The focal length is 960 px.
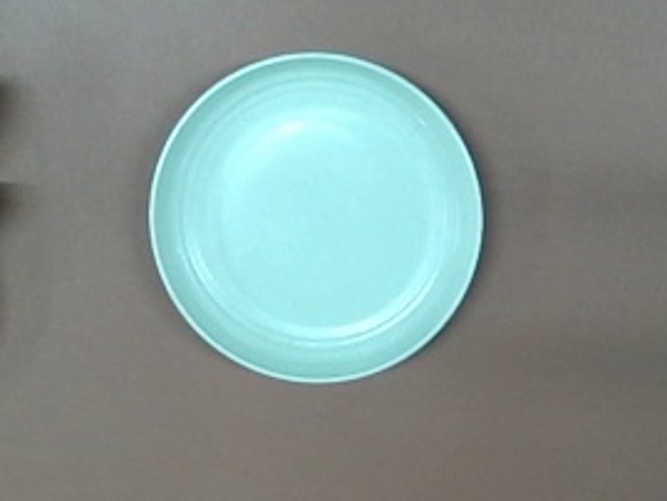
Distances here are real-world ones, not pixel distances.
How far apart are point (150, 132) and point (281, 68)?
0.094 m

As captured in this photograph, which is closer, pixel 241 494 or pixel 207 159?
pixel 207 159

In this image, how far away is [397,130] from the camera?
1.918 ft

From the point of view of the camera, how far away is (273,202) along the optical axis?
598 mm

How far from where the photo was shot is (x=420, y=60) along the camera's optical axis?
0.581 metres

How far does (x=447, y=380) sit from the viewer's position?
615mm

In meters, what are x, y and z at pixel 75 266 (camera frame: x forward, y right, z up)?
(0.616, -0.164, -0.011)

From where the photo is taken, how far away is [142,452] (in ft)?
2.090

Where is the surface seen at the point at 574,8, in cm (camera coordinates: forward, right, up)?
(57.1, 14.1, 14.1)

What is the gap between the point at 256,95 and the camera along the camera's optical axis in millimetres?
580

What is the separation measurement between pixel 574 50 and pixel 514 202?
0.096 meters

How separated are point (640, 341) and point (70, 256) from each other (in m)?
0.366

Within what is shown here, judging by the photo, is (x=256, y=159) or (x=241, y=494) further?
(x=241, y=494)

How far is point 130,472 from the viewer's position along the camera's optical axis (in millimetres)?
640

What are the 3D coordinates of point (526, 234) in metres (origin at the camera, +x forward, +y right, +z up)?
(0.595, 0.120, 0.010)

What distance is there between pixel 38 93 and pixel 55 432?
221mm

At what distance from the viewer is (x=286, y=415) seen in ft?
2.055

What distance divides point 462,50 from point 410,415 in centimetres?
23.1

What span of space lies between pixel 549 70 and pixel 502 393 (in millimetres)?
203

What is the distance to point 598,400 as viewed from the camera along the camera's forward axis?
612mm

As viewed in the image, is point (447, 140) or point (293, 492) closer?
point (447, 140)
